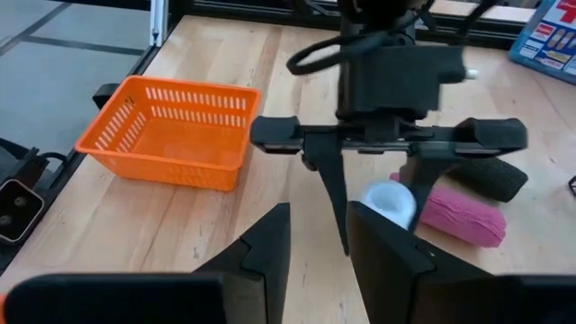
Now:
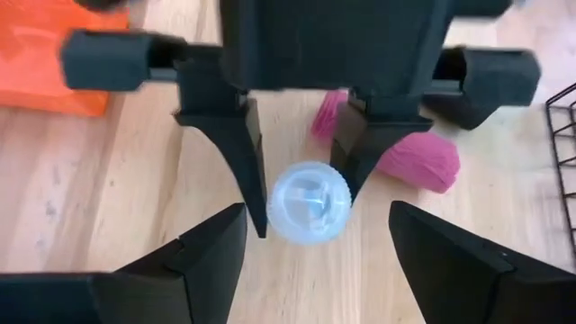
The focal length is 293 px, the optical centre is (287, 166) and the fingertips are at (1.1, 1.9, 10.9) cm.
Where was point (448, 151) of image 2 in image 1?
[493, 212]
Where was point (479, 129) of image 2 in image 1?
[515, 201]
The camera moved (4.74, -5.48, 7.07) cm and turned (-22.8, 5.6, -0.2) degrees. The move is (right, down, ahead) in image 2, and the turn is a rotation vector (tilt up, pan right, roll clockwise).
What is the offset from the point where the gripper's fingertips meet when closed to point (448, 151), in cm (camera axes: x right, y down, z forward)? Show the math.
Same point in image 1: (493, 212)
Lens distortion: small
Without the rotation = (493, 212) rotated by (22.8, -5.6, 0.2) degrees = (456, 95)
Shift in y = 95 - 151 = -56 px
Pixels from centre = 95 - 166 = -71 px
Depth = (focal length * move down - pixels from centre * move ahead) / shift = (293 * (-5.48) - (-71) * 7.07) / (-56) = (-1605.64 - (-501.97)) / (-56) = -1103.67 / (-56) = 19.7 cm
Right of the camera = (x - centre x) * depth / focal length = (448 - 287) * 19.7 / 293 = 10.8 cm
Down from the camera = (y - centre y) * depth / focal length = (151 - 166) * 19.7 / 293 = -1.0 cm
From the fingertips = (right, down, depth) - fingertips = (10.8, -1.0, 19.7) - (1.1, 1.9, 10.9) = (9.7, -2.9, 8.8) cm
Is that point where the fingertips would close? no
